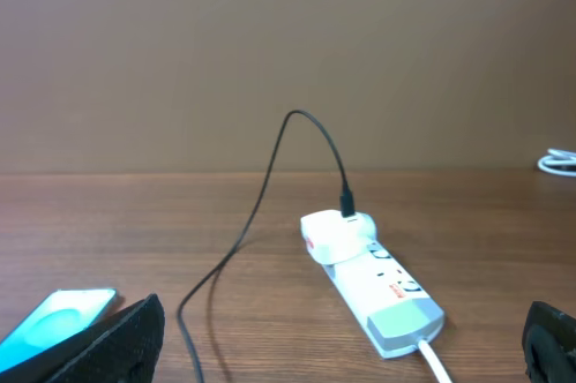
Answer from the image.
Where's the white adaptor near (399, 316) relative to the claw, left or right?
Right
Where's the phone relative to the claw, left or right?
Left
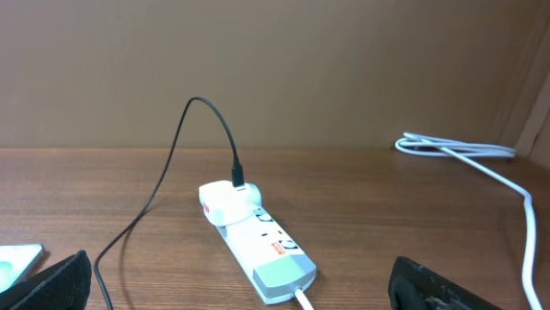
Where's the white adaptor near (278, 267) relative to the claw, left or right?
Right
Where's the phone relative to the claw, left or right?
Left
